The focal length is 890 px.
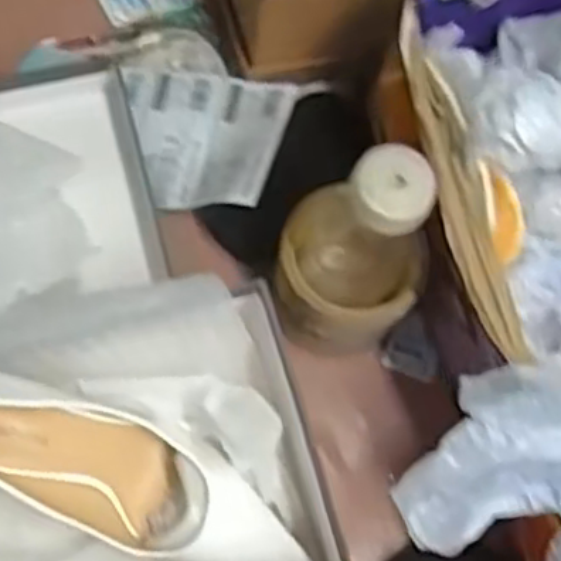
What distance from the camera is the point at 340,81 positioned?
0.65 metres

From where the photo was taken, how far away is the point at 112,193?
2.150ft

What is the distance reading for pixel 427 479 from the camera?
0.42 metres

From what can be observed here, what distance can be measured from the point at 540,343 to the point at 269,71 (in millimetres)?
255

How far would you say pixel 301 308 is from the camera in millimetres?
540

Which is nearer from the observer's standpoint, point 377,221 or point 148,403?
point 377,221

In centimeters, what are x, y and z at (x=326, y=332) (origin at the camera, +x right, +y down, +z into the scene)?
(2.8, 3.3, 55.7)

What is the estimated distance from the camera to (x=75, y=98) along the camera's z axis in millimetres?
625

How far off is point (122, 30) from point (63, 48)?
4.7 centimetres

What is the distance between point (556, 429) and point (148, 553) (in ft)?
0.82

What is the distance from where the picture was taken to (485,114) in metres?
0.48

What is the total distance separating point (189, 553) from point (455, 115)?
0.943 ft

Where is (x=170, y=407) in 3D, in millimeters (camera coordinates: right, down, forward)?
(-67, 78, 535)

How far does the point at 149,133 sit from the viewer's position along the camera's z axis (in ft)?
2.07

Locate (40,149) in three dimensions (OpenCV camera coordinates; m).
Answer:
(-0.130, -0.070, 0.481)

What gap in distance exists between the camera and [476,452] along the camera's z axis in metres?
0.40

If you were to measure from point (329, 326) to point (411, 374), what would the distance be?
0.09 m

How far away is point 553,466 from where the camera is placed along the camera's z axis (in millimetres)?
412

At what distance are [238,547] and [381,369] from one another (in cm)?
15.4

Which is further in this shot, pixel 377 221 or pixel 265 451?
pixel 265 451
